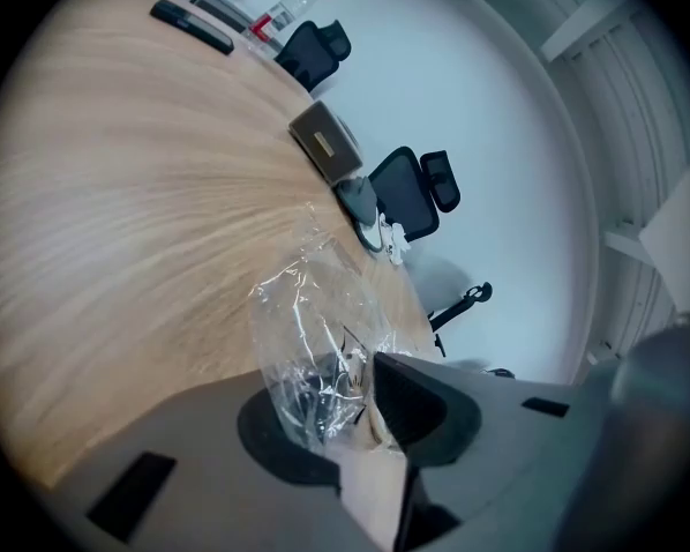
Input: Work out how far the spot at (x=286, y=275) is from the camera's viewpoint.
[A] 125 mm
[B] 66 mm
Output: A
Input: Which is nearer to us in this shot, the spot at (x=248, y=318) or the spot at (x=249, y=226)?
[A] the spot at (x=249, y=226)
[B] the spot at (x=248, y=318)
Output: B
Input: Tell me the distance between the camera and the spot at (x=256, y=313).
[A] 97 mm
[B] 143 mm
Output: A
Input: Depth ordering question: the spot at (x=302, y=246) in front of the spot at (x=267, y=347) relative to the camera?
[A] No
[B] Yes
Output: A
Input: Give me the range from the camera to the spot at (x=419, y=270).
[A] 316 mm
[B] 678 mm
[C] 1454 mm
Output: C
Input: Distance from the spot at (x=267, y=347) to the spot at (x=302, y=246)?
[A] 91 mm
[B] 44 mm
[C] 21 mm
Output: A
